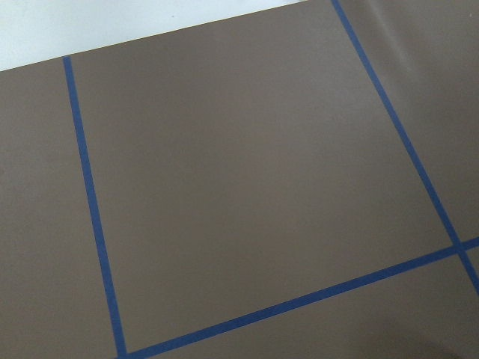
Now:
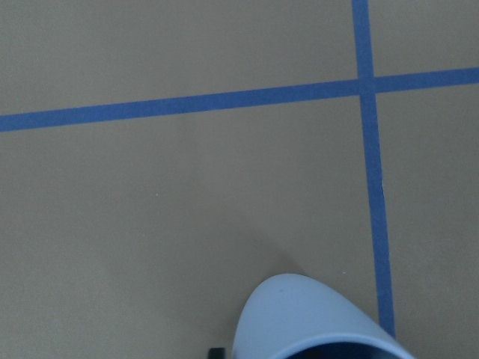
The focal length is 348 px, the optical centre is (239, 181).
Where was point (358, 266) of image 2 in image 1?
out of view
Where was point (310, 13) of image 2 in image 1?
[459, 218]
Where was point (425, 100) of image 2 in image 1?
out of view
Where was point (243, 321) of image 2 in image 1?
out of view
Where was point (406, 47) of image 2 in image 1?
out of view
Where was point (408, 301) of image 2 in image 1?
out of view
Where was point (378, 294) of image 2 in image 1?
out of view
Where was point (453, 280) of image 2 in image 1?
out of view
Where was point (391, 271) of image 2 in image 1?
out of view
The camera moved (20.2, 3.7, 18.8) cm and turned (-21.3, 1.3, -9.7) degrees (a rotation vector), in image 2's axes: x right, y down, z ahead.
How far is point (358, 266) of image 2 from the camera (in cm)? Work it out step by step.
Same point in image 1: out of view, so can't triangulate
Depth: about 22.2 cm
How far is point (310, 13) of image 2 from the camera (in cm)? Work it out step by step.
Same point in image 1: (459, 218)
Lens distortion: small
Corrected for the turn = (459, 218) rotated by (21.3, -1.3, 9.7) degrees = (452, 124)
Shift in x = 452 - 310 = 142 px
Pixels from centre = 452 - 239 = 213 px
Depth = (focal length * move right - pixels from centre * move ahead) / shift = (348 * 20.2 - 213 * 18.8) / 142 = (7029.6 - 4004.4) / 142 = 3025.2 / 142 = 21.3 cm
